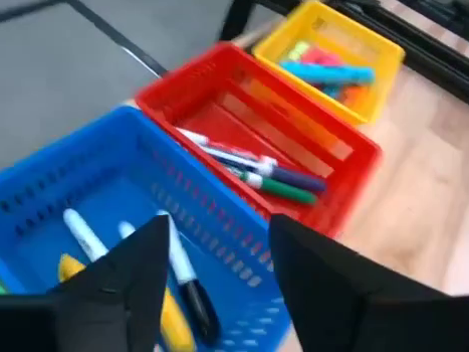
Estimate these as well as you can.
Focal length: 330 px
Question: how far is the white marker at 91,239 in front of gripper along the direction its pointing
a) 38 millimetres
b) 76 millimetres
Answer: b)

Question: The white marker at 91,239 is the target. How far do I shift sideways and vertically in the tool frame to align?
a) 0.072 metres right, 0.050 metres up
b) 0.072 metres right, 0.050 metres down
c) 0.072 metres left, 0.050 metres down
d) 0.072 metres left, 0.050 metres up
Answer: c)

